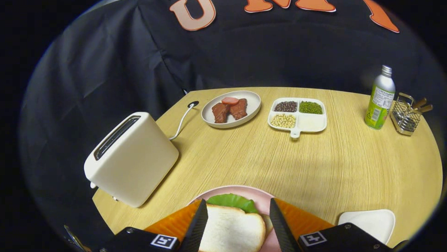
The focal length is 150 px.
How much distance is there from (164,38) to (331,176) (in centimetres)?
115.1

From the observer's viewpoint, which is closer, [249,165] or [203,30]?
[249,165]

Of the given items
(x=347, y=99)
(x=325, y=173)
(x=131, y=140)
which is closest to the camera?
(x=325, y=173)

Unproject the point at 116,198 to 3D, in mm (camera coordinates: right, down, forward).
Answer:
(-244, 170, 233)

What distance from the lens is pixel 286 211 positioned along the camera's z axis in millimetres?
98

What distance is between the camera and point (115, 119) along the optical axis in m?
0.763

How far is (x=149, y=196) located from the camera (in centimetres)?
31.0

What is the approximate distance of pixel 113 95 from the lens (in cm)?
73.0

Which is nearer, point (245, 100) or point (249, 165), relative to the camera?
point (249, 165)

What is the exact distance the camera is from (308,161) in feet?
0.855

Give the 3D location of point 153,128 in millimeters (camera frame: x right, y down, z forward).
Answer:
(-155, 1, 312)

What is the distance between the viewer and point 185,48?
0.811m

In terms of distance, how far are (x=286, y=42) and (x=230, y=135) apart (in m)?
0.482

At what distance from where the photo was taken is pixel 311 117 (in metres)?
0.343

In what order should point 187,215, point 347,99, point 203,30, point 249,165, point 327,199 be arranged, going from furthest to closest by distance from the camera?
point 203,30, point 347,99, point 249,165, point 327,199, point 187,215

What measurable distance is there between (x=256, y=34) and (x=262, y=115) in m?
0.428

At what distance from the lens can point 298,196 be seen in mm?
212

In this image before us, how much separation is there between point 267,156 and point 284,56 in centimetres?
49.7

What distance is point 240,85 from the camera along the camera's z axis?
81.4 centimetres

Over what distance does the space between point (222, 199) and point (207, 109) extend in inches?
14.82

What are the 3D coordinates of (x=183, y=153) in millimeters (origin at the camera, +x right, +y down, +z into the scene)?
(-114, 86, 409)

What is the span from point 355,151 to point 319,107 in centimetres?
18.4
